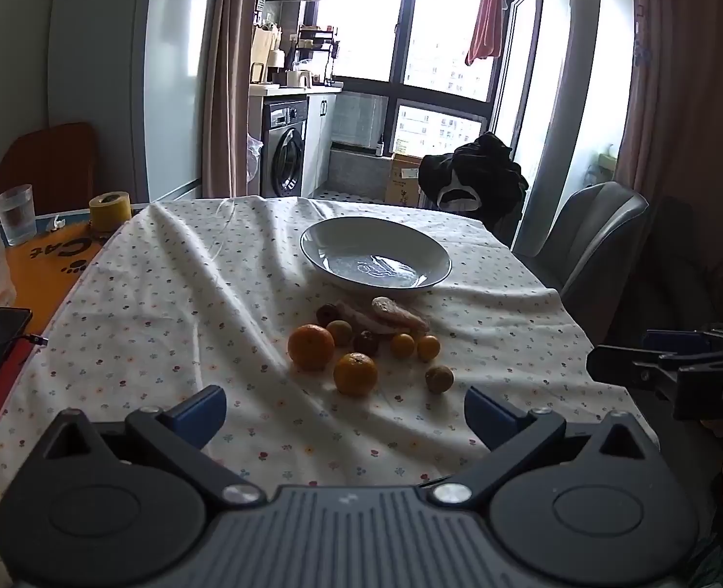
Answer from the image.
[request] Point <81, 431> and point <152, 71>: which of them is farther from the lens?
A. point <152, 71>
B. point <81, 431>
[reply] A
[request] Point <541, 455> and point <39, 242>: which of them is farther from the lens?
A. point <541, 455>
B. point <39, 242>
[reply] B
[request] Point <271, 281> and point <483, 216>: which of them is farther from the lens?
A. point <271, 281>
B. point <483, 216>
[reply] B
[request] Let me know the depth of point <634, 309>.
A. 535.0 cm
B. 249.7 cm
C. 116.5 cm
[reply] C
